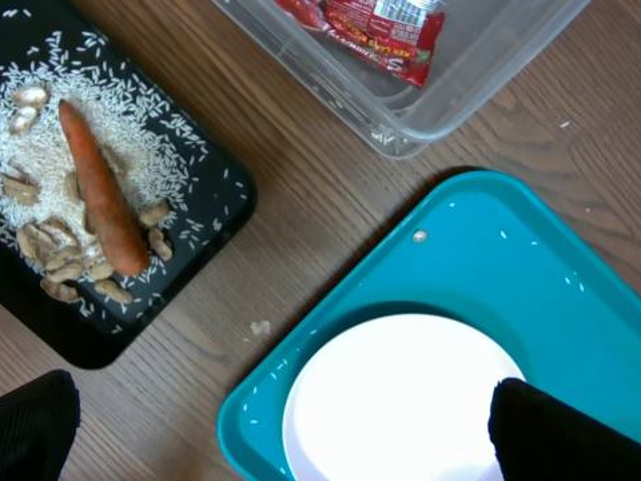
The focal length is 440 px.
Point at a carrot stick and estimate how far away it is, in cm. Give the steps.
Location: (111, 214)
Edge pixels: (60, 101), (137, 274)
Size in pixels = √((137 - 60)² + (274 - 101)²) = 189 px
True size ≈ 13.4 cm
Depth = focal length × true size / size in pixels = 440 × 13.4 / 189 = 31.2 cm
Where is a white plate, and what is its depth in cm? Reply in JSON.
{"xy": [389, 400], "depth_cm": 33.3}
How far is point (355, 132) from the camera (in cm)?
30.8
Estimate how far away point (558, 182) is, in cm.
30.8
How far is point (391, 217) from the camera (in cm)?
31.7
